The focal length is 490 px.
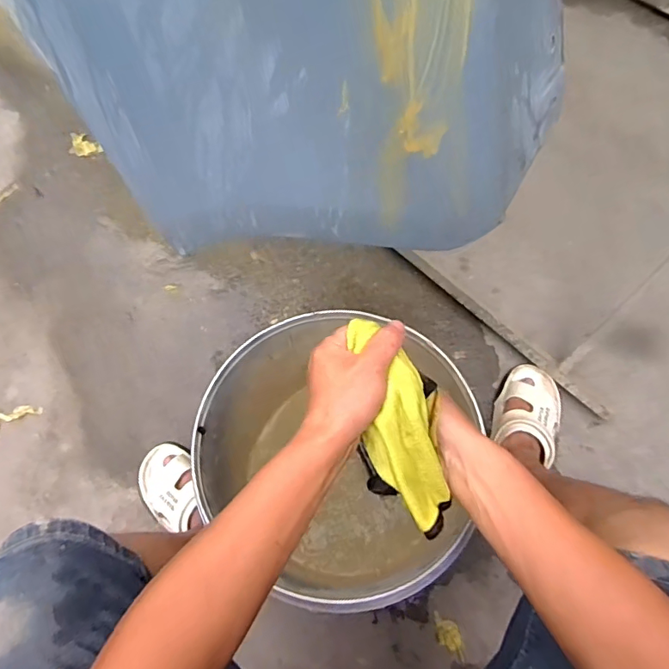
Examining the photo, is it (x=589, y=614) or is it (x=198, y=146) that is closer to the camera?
(x=589, y=614)

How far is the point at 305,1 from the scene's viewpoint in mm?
301

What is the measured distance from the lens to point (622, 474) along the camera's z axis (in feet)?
2.74

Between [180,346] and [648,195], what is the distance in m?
1.00

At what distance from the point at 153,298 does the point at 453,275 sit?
598 mm

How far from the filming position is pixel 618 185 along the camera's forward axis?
104.9cm

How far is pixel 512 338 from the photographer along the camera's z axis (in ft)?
2.92

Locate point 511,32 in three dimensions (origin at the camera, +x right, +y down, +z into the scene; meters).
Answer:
(0.118, -0.202, 0.329)

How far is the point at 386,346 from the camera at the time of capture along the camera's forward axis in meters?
0.39

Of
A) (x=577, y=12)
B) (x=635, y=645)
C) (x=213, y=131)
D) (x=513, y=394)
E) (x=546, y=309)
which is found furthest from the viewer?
(x=577, y=12)

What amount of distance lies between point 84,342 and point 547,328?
2.889 ft

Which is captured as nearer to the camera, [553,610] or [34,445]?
[553,610]

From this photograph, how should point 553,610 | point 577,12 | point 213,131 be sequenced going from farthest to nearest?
point 577,12 → point 213,131 → point 553,610

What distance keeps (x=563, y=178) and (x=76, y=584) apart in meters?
1.16

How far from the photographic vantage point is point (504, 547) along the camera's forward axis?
14.59 inches

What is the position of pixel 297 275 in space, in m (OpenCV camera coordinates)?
(-0.075, -0.117, 0.981)

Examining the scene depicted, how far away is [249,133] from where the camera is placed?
401mm

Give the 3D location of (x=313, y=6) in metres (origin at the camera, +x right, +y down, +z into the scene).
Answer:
(-0.013, -0.201, 0.301)

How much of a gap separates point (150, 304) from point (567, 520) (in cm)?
83.8

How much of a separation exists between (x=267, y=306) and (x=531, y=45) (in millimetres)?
680

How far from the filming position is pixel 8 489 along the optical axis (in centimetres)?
83.1

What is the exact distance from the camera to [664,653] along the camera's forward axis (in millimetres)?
307
